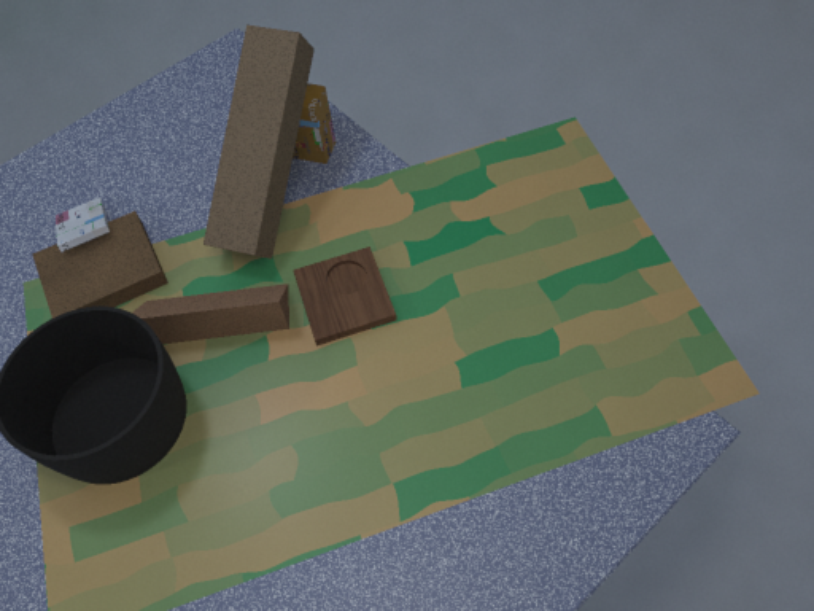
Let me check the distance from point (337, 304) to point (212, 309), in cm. ~11 centimeters
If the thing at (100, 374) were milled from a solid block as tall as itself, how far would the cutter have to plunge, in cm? ~7 centimeters
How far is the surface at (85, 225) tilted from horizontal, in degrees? ~23 deg
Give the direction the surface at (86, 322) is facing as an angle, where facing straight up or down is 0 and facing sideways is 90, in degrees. ~89 deg
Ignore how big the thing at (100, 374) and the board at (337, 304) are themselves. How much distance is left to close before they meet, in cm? ~12 centimeters
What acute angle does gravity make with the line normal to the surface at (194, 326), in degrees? ~90 deg
